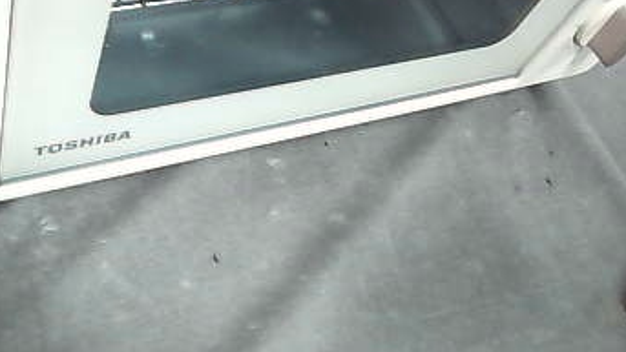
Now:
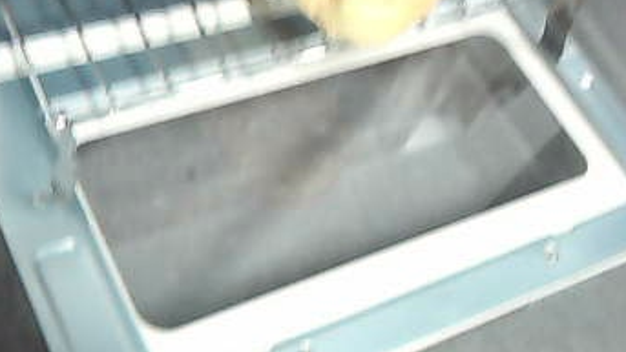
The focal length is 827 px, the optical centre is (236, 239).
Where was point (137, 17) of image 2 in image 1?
[181, 109]
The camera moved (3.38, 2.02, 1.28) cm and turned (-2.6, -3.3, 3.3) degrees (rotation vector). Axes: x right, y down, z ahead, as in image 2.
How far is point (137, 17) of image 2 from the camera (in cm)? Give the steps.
Same point in image 1: (181, 109)
Lens distortion: small
Corrected for the turn = (181, 109) rotated by (2.6, 3.3, -3.3) degrees = (220, 73)
Shift in x = 220 - 137 = 83 px
Pixels from centre = 220 - 236 = -16 px
Depth = (focal length * move right - pixels from centre * move ahead) / shift = (827 * 3.38 - (-16) * 1.28) / 83 = (2795.26 - (-20.48)) / 83 = 2815.74 / 83 = 33.9 cm
